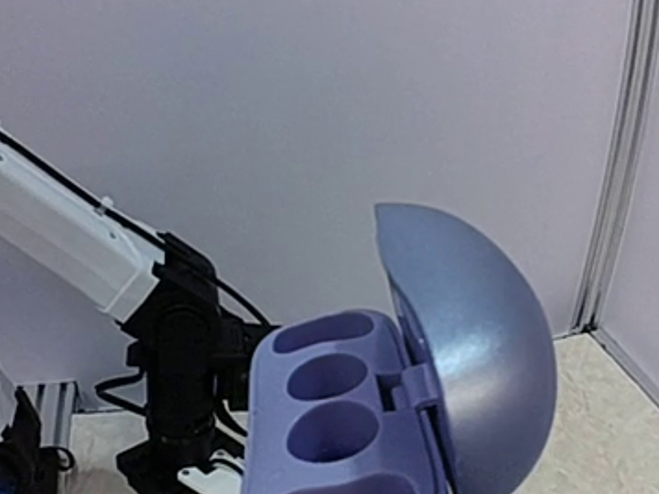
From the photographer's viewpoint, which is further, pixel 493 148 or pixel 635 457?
pixel 493 148

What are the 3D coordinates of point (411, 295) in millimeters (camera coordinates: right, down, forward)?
(10, 6, 77)

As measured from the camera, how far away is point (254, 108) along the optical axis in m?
0.642

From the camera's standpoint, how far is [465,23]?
0.651m

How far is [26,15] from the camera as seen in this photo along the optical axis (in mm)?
536

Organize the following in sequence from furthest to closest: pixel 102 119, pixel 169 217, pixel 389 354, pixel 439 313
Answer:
pixel 169 217 > pixel 102 119 > pixel 389 354 > pixel 439 313

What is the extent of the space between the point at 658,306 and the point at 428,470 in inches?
31.55

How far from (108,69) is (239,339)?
30.5 cm

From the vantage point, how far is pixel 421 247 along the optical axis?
8.4cm

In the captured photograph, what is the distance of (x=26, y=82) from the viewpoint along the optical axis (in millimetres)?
568

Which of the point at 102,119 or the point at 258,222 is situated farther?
the point at 258,222

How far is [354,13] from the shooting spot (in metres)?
0.619

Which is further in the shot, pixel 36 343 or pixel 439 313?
pixel 36 343

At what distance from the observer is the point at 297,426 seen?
8.8 cm

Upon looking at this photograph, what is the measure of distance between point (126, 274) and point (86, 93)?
0.266 meters

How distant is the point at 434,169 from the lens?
729mm

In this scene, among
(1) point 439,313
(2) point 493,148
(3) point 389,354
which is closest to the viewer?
(1) point 439,313

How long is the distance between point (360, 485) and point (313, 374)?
29 millimetres

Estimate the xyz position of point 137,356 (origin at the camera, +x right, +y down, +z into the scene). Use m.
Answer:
(-0.149, 0.086, 0.473)

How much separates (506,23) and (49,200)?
1.711ft

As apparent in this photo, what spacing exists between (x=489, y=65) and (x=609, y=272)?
372mm

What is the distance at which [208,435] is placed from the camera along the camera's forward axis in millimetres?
507

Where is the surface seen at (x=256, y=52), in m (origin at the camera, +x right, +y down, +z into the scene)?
(-0.074, -0.195, 0.614)
